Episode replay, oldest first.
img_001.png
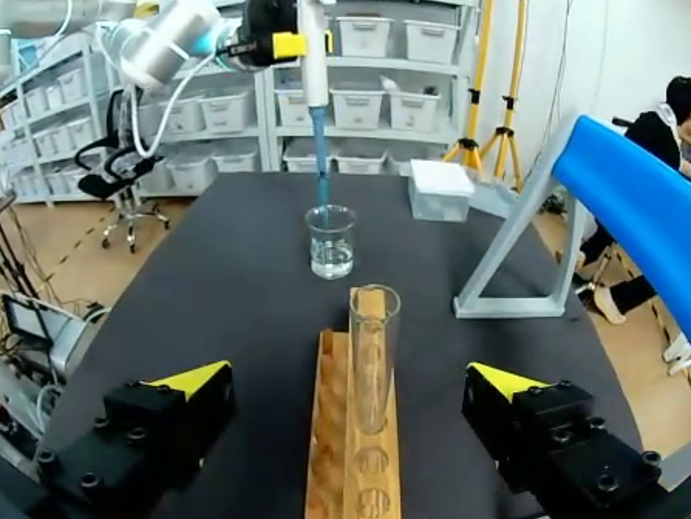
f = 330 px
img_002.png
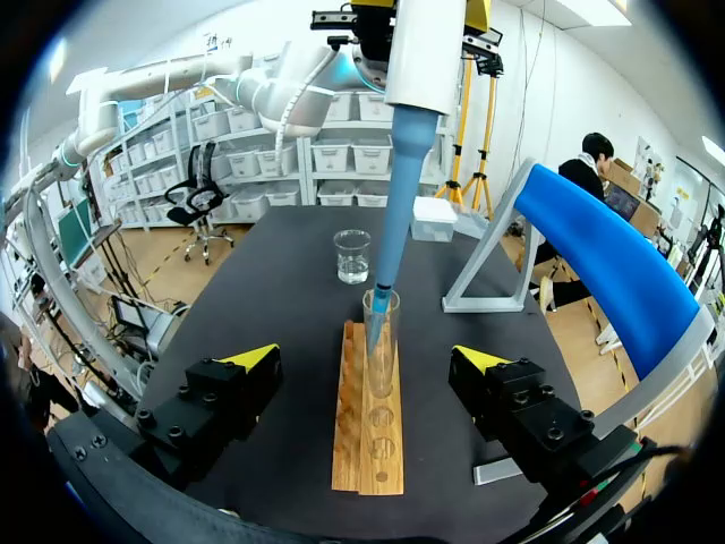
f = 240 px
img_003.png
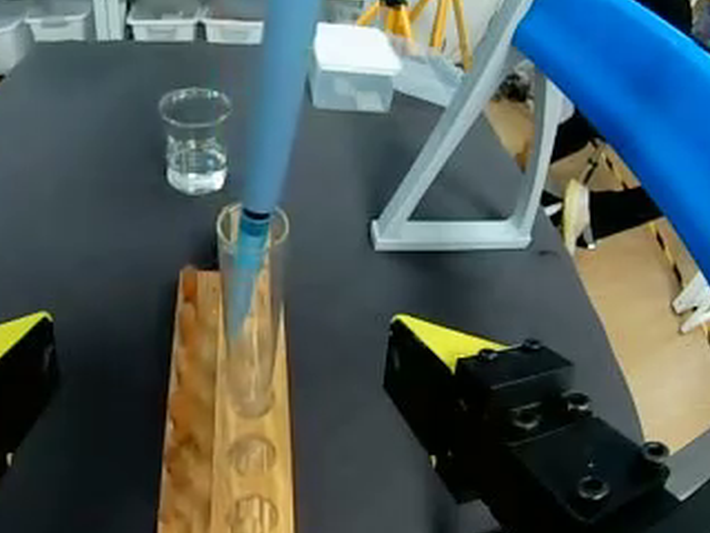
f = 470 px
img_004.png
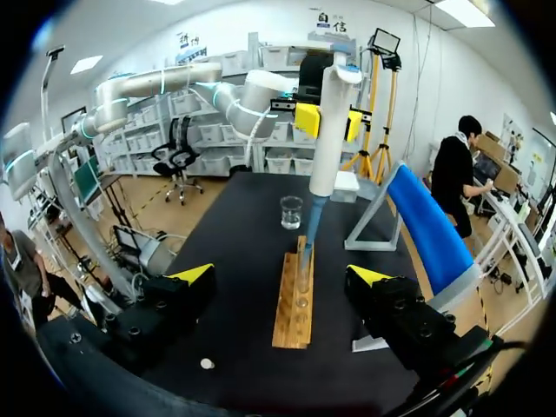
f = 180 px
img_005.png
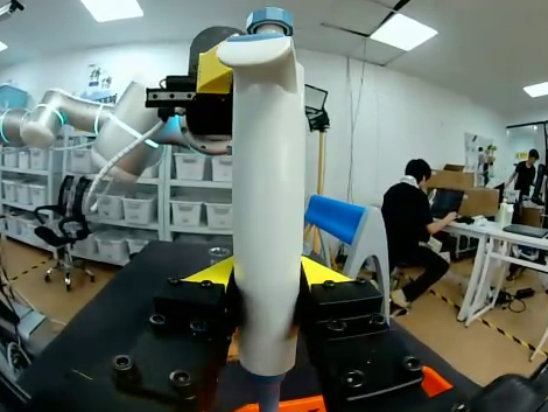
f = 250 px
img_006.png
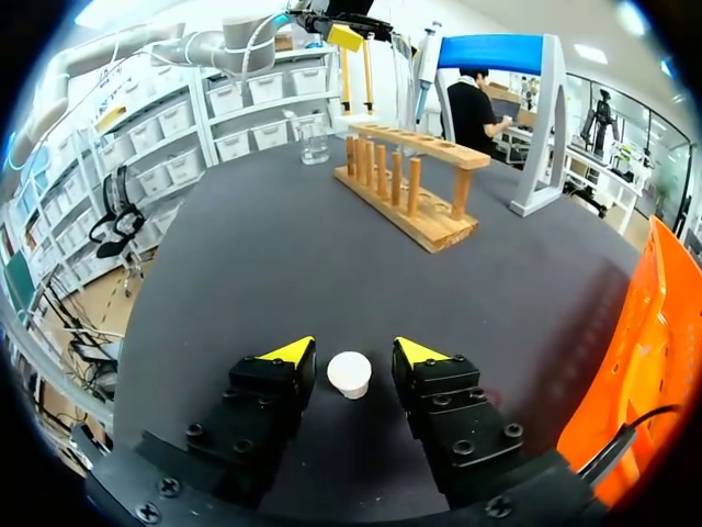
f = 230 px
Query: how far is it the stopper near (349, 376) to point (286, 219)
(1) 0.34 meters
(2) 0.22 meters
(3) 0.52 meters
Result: 2
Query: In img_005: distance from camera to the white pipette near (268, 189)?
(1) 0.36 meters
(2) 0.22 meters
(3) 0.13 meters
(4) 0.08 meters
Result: 4
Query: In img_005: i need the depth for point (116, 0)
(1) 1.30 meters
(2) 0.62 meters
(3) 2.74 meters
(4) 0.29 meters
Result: 1
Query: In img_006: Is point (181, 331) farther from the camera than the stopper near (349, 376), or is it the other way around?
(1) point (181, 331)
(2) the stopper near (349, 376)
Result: 1
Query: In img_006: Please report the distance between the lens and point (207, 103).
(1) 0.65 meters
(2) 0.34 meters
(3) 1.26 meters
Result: 3
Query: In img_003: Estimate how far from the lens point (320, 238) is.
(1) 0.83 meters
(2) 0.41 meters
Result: 2
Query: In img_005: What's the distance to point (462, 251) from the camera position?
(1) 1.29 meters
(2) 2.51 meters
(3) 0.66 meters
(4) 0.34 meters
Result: 2
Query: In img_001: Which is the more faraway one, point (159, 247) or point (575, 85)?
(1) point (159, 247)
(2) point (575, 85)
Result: 2
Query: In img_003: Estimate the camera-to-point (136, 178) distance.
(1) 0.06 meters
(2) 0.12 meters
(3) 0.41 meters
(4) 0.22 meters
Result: 3
